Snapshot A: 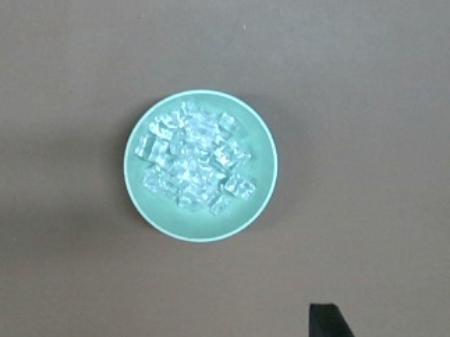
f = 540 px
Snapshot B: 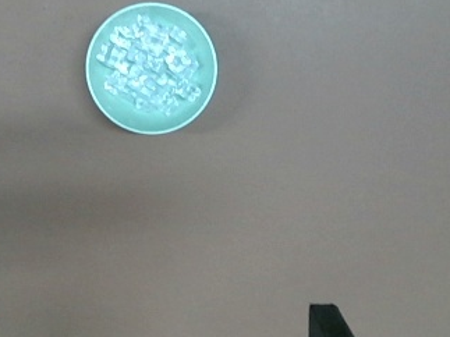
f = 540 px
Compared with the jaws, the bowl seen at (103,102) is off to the left.
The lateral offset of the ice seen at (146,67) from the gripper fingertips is 27mm to the left.
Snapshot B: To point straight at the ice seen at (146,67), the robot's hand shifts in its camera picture up.
